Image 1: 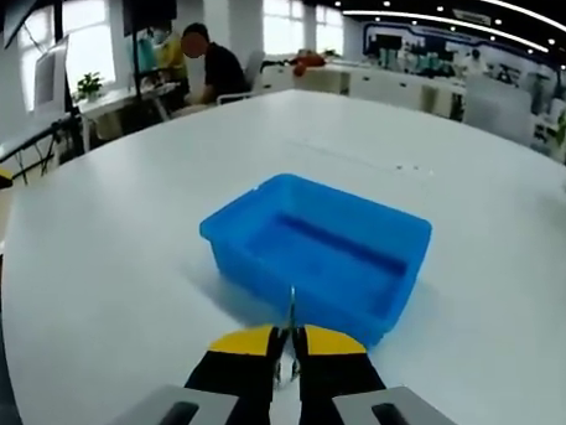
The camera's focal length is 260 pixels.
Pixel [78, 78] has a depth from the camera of 105.4 in.
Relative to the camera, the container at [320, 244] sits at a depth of 10.4 in.
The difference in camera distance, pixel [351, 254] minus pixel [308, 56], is -99.0 in.
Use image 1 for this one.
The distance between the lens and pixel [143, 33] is 49.7 in.
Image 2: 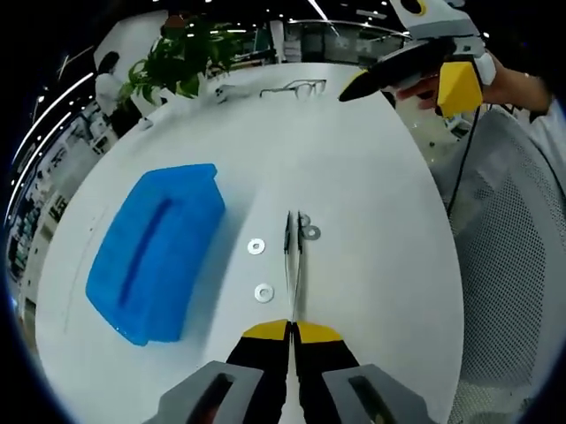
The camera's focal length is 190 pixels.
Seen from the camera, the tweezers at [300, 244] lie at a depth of 6.5 in.
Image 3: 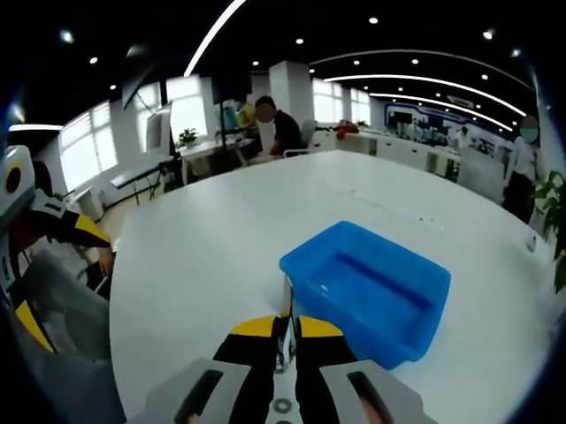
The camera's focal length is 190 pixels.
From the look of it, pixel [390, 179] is 22.1 in from the camera.
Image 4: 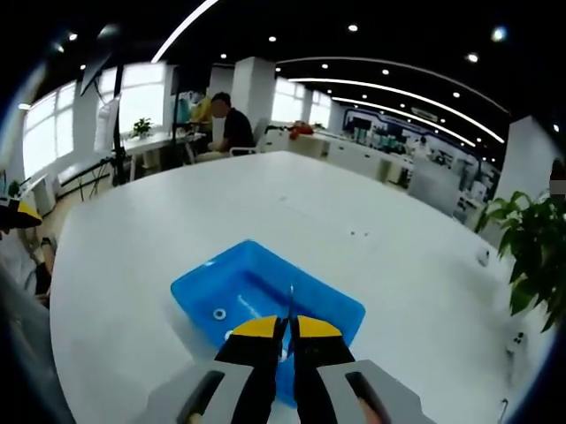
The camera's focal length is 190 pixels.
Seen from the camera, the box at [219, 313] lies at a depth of 7.6 in.
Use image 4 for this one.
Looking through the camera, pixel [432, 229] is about 18.3 in away.
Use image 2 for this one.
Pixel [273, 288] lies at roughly 5.8 in from the camera.
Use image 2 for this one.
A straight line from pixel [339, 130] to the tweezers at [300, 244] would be 8.9 in long.
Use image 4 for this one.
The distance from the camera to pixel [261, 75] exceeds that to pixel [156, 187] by 97.3 in.
